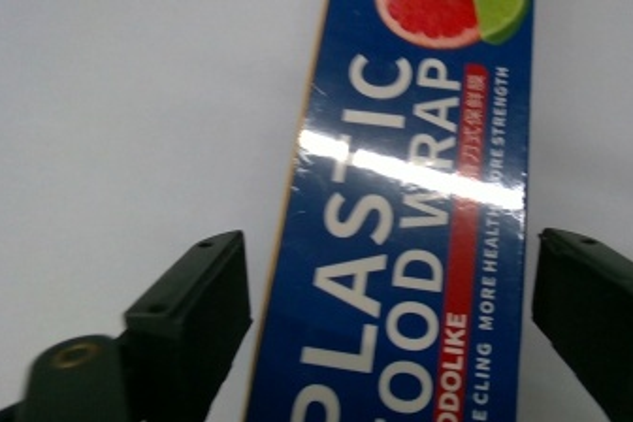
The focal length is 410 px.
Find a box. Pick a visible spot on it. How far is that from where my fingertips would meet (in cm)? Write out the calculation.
Where the fingertips would meet: pixel (389, 249), depth ~ 11.2 cm
Box: pixel (387, 370), depth ~ 7.7 cm
Ahead = object depth - fingertip depth = 7.7 - 11.2 = -3.5 cm
Right of the fingertips ~ -0.3 cm
Down from the fingertips ~ 2.1 cm
Straight-line distance = sqrt(ahead**2 + right**2 + down**2) = sqrt((-3.5)**2 + (-0.3)**2 + 2.1**2) = 4.1 cm
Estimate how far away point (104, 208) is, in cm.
14.8
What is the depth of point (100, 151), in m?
0.15
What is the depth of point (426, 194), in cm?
8.6
